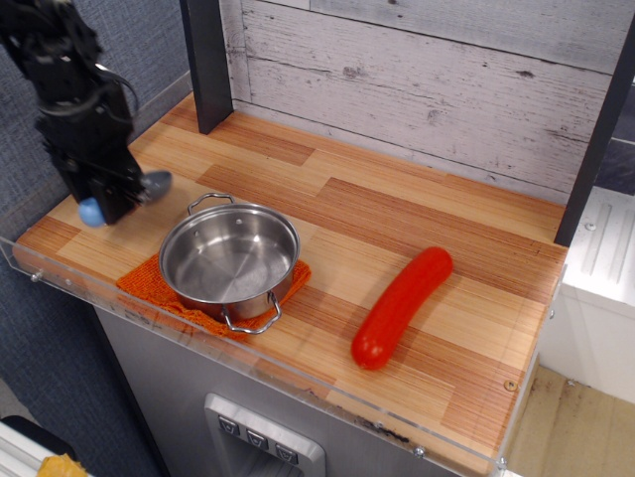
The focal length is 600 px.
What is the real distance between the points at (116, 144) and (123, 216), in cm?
6.4
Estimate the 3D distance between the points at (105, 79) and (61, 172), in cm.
8.7
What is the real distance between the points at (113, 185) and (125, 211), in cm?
4.2
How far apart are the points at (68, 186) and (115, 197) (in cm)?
5.0
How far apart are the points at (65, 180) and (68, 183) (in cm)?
0.3
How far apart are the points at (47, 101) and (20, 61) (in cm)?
2.8
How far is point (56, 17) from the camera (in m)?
0.334
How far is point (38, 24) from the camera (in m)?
0.323
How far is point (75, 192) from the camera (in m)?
0.467
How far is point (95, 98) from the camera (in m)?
0.400
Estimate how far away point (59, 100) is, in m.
0.391
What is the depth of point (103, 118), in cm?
41.9
